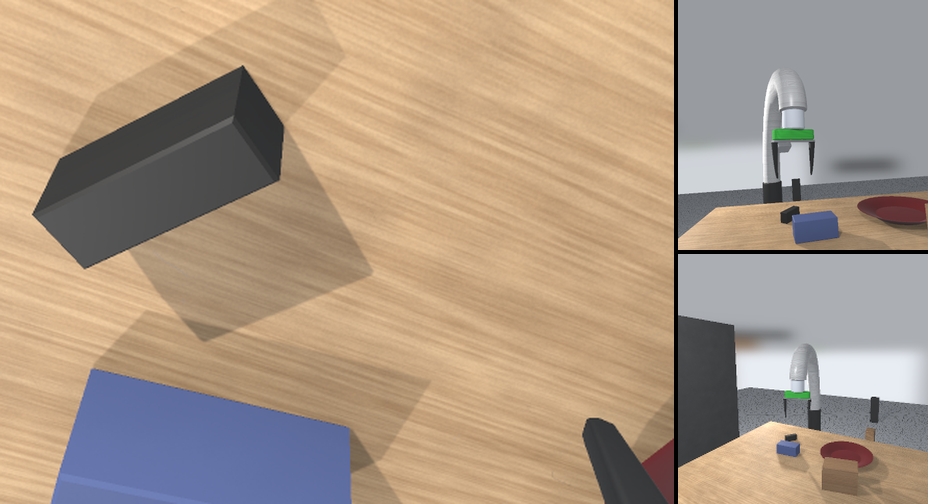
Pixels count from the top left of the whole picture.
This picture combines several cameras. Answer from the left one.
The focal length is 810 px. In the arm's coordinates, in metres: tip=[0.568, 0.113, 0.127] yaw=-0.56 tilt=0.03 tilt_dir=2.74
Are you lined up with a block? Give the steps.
Block: pixel (164, 170)
Going straight down, the gripper lands at: (272, 86)
Error right in the image: about -0.023 m
Error up in the image: about -0.007 m
Image right, in the arm's axes = (cos(yaw), sin(yaw)) = (cos(-0.56), sin(-0.56)) = (0.847, -0.531)
Image up, in the arm's axes = (-sin(yaw), cos(yaw)) = (0.531, 0.847)
Move = error right * image right + error up * image up = -0.023 * (0.847, -0.531) + (-0.007) * (0.531, 0.847) = (-0.023, 0.006) m
New position = tip + move = (0.568, 0.113) + (-0.023, 0.006) = (0.545, 0.119) m
Distance to move = sqrt((-0.023)^2 + 0.006^2) = 0.024 m
Lined up (within 0.02 m)? 0.024 >= 0.02, so no
